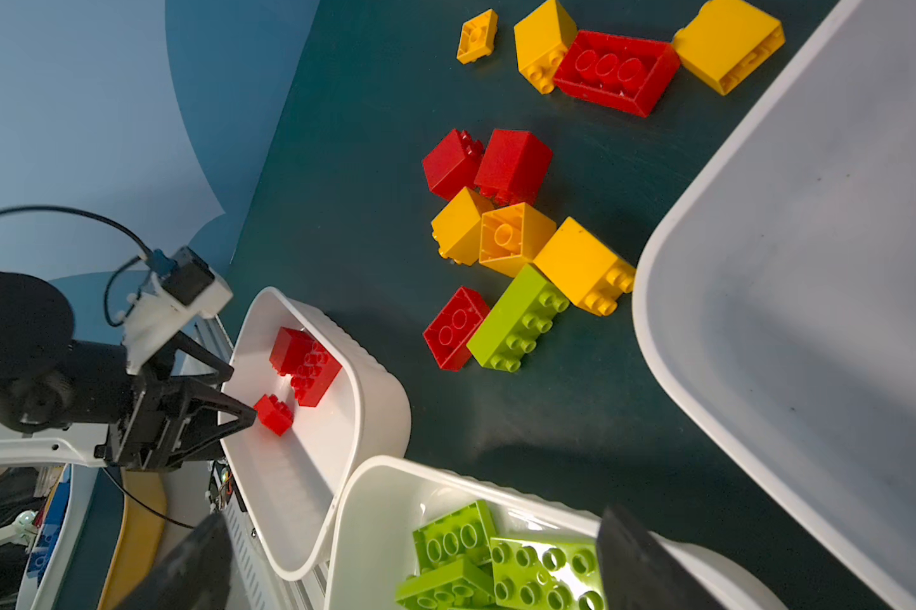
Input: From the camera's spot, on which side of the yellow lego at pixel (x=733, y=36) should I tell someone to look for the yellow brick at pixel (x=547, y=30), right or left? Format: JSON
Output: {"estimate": "left"}
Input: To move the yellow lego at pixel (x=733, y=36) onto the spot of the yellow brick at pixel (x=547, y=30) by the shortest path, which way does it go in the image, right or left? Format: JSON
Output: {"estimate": "left"}
